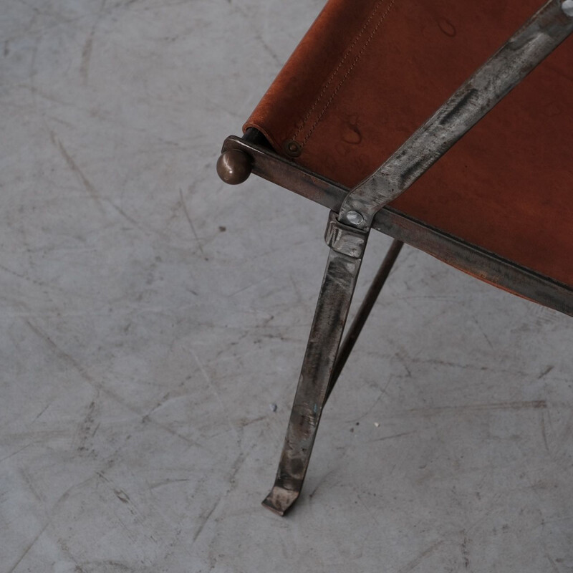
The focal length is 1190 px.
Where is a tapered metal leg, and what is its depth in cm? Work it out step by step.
Position in the image: (316, 369)
Endpoints: (280, 513), (353, 232)
Size in the image = √((353 - 280)² + (513 - 232)²) = 290 px
True size ≈ 30.0 cm
Depth = focal length · true size / size in the image = 1190 · 30.0 / 290 = 123.1 cm
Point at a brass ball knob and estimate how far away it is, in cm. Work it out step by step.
Position in the image: (233, 167)
Endpoints: (229, 184), (238, 150)
Size in the image = √((238 - 229)² + (184 - 150)²) = 35 px
True size ≈ 3.2 cm
Depth = focal length · true size / size in the image = 1190 · 3.2 / 35 = 108.8 cm
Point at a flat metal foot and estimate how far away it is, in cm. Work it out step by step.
Position in the image: (280, 500)
Endpoints: (263, 505), (299, 494)
Size in the image = √((299 - 263)² + (505 - 494)²) = 38 px
True size ≈ 4.3 cm
Depth = focal length · true size / size in the image = 1190 · 4.3 / 38 = 134.7 cm
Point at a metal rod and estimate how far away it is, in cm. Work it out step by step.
Position in the image: (364, 311)
Endpoints: (324, 400), (397, 240)
Size in the image = √((397 - 324)² + (400 - 240)²) = 176 px
True size ≈ 20.8 cm
Depth = focal length · true size / size in the image = 1190 · 20.8 / 176 = 140.6 cm
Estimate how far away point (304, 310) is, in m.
1.533
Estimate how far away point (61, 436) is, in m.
1.408
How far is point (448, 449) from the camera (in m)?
1.427
